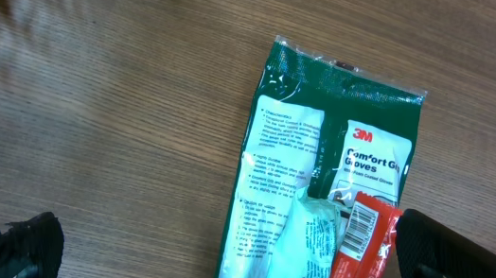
In normalised coordinates running from -1 at the right edge to +1 at the left edge, is the red tube-like pack at x=369, y=242's horizontal coordinate negative or positive?
Options: positive | negative
-> negative
In the camera image, which side of the red tube-like pack at x=369, y=242, right or left, is the one nearer the gripper?
Options: left | right
-> left
